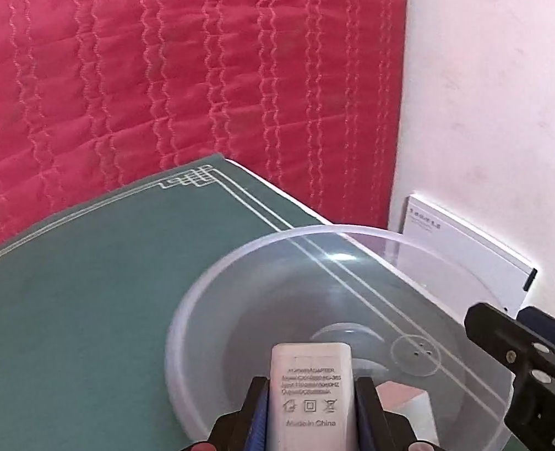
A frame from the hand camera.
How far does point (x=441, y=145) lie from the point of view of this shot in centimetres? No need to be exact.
Point (x=441, y=145) sits about 75 centimeters away.
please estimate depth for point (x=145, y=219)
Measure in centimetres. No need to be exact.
39 centimeters.
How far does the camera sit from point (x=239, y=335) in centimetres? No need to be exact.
The camera is 23 centimeters from point (x=239, y=335).
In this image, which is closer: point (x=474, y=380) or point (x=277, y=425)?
Pretty sure it's point (x=277, y=425).
